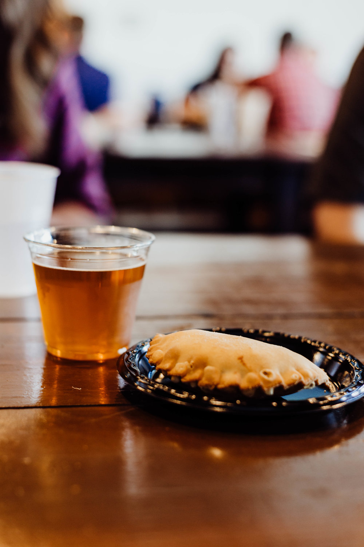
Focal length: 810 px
**Question:** How distant is the cup rim at column 93, row 229 from the empanada at column 232, row 363?
Options: 8.4 in | 3.9 in
**Answer:** 8.4 in

**Question:** What distance separates the clear plastic cup at column 89, row 287 from the camera?
Options: 8.4 in | 21.6 in | 13.4 in
**Answer:** 21.6 in

**Question:** Estimate the camera's range to the empanada.
Options: 10.8 in | 32.4 in | 18.7 in | 56.0 in
**Answer:** 18.7 in

**Question:** How far are the clear plastic cup at column 89, row 287 and the spot at pixel column 40, row 457 from each other?
Options: 5.5 in | 11.3 in
**Answer:** 5.5 in

**Question:** need distance the spot at pixel column 11, row 409 to the spot at pixel column 101, row 417
Options: 0.5 in | 1.0 in | 0.2 in | 2.2 in
**Answer:** 2.2 in

**Question:** Need to know how much deeper the cup rim at column 93, row 229 is than the spot at pixel column 11, row 409.
Options: 3.5 in | 5.9 in
**Answer:** 5.9 in

**Question:** From this vantage point, how far off is the spot at pixel column 40, row 457?
Options: 8.0 in | 17.6 in
**Answer:** 17.6 in

**Question:** depth of the spot at pixel column 101, row 417
Options: 11.1 in | 6.4 in | 19.0 in | 32.8 in
**Answer:** 19.0 in

